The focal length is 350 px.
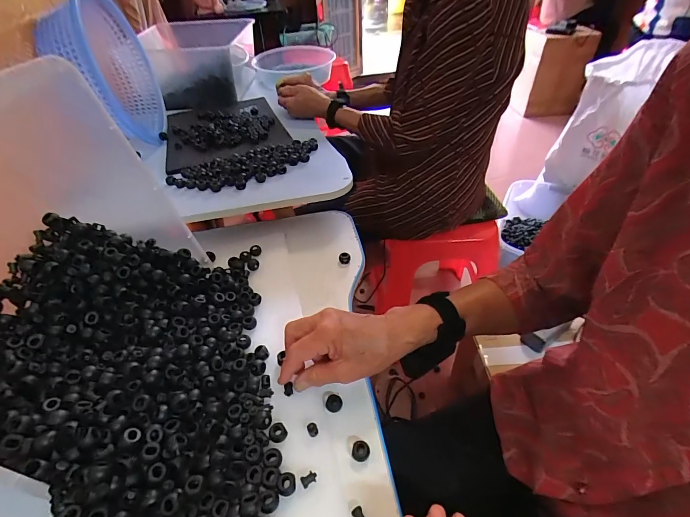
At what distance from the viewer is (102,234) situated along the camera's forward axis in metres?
0.451

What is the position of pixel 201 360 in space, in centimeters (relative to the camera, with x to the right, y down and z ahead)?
(-16.0, 11.4, 39.0)

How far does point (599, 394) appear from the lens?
0.295 metres

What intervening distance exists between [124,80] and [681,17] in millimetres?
2275

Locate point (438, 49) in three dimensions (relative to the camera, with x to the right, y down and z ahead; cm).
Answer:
(15.6, -34.8, 58.2)

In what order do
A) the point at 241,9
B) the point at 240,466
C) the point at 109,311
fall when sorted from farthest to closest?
the point at 241,9 > the point at 109,311 > the point at 240,466

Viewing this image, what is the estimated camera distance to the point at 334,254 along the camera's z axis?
0.561 m

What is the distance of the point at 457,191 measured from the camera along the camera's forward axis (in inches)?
29.63

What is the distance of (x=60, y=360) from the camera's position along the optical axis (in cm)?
36.6

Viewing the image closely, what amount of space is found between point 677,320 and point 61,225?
62.7cm

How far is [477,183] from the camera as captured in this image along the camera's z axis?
2.559ft

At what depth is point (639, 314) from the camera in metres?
0.265

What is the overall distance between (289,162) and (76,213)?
13.20 inches

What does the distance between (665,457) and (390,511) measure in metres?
0.212

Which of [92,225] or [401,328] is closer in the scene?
[401,328]

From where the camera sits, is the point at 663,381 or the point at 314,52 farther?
the point at 314,52

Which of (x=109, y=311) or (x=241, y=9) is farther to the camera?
(x=241, y=9)

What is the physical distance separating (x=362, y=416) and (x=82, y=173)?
0.428 m

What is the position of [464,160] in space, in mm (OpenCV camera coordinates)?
(249, -203, 725)

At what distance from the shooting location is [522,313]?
390 mm

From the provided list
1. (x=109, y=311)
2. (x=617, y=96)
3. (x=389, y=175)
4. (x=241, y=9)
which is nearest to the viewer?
(x=109, y=311)

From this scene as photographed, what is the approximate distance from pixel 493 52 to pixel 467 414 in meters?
0.597

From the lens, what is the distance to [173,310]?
0.427 metres
